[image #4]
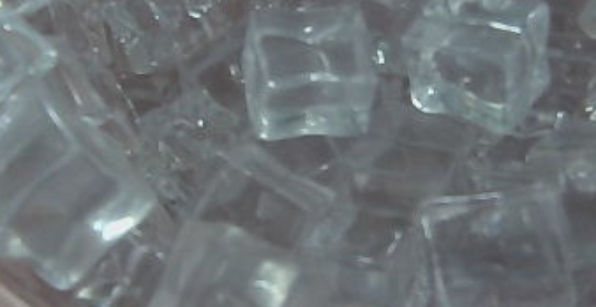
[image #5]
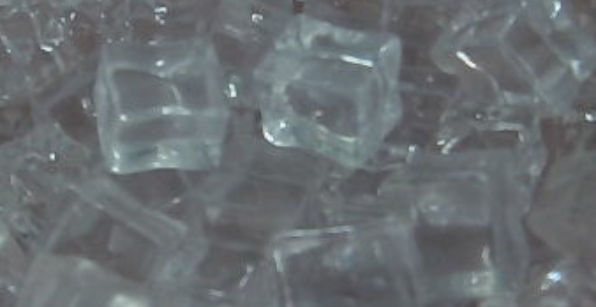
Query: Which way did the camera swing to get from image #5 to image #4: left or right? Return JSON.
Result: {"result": "left"}
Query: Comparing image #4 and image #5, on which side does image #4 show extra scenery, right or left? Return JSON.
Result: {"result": "left"}
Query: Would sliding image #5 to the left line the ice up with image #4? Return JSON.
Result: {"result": "no"}
